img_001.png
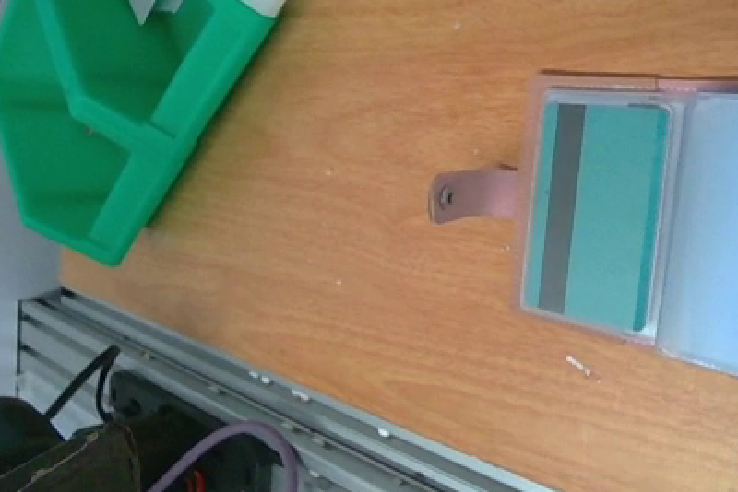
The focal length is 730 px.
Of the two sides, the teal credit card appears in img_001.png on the right.
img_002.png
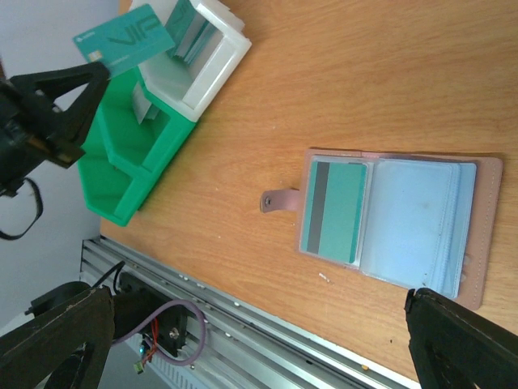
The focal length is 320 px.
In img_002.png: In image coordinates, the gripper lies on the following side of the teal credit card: right.
